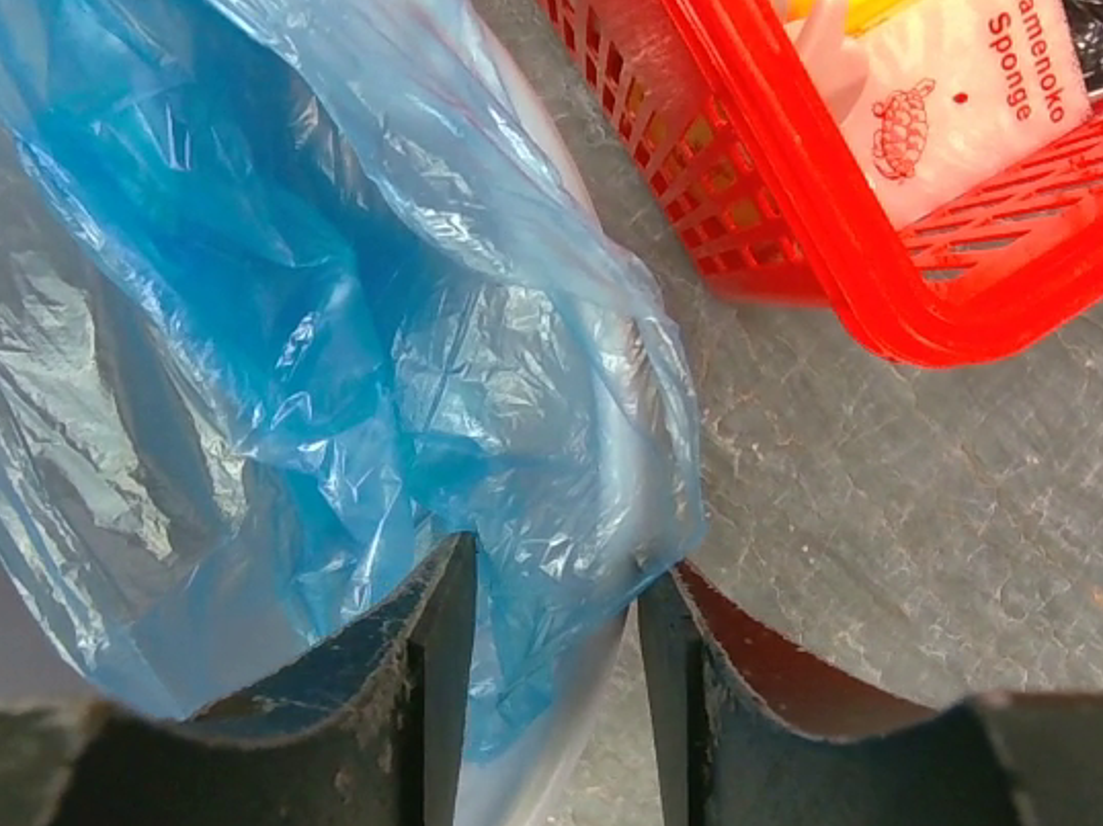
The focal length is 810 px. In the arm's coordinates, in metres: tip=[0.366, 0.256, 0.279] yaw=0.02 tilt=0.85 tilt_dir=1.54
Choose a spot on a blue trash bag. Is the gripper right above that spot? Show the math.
Blue trash bag: pixel (275, 320)
Where the gripper would land: (555, 552)
Offset right in the picture ≈ -0.053 m
Offset up in the picture ≈ 0.045 m
Picture right, in the arm's axes = (cos(yaw), sin(yaw)) = (cos(0.02), sin(0.02)) = (1.000, 0.020)
Picture up, in the arm's axes = (-sin(yaw), cos(yaw)) = (-0.020, 1.000)
Move = offset right × picture right + offset up × picture up = -0.053 × (1.000, 0.020) + 0.045 × (-0.020, 1.000) = (-0.054, 0.044) m
New position = tip + move = (0.366, 0.256) + (-0.054, 0.044) = (0.312, 0.300) m
Distance to move = √((-0.054)² + 0.044²) = 0.070 m
Lined up (within 0.02 m)? 0.070 ≥ 0.02, so no
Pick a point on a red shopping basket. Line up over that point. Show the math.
Red shopping basket: pixel (1013, 259)
Where the gripper would land: (555, 552)
Offset right in the picture ≈ 0.111 m
Offset up in the picture ≈ 0.063 m
Picture right, in the arm's axes = (cos(yaw), sin(yaw)) = (cos(0.02), sin(0.02)) = (1.000, 0.020)
Picture up, in the arm's axes = (-sin(yaw), cos(yaw)) = (-0.020, 1.000)
Move = offset right × picture right + offset up × picture up = 0.111 × (1.000, 0.020) + 0.063 × (-0.020, 1.000) = (0.110, 0.065) m
New position = tip + move = (0.366, 0.256) + (0.110, 0.065) = (0.476, 0.321) m
Distance to move = √(0.110² + 0.065²) = 0.128 m
Lined up to begin with (within 0.02 m)? 0.128 ≥ 0.02, so no
